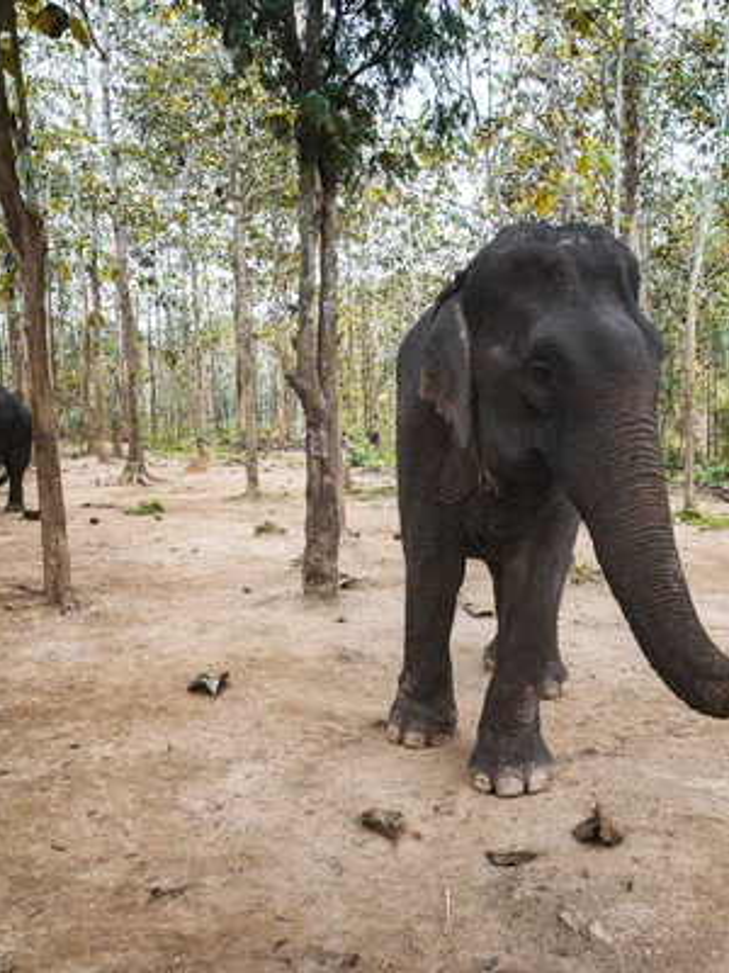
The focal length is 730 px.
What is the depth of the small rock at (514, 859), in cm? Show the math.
Opposite edges: (485, 855), (543, 853)
True size ~ 22.0 cm
Apparent size = sqrt((543 - 485)**2 + (855 - 853)**2) = 58 px
Depth = focal length * true size / apparent size = 730 * 22.0 / 58 = 276.9 cm
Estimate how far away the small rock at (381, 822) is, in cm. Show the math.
Opposite edges: (359, 822), (404, 822)
True size ~ 18.3 cm
Apparent size = 404 - 359 = 45 px
Depth = focal length * true size / apparent size = 730 * 18.3 / 45 = 296.9 cm
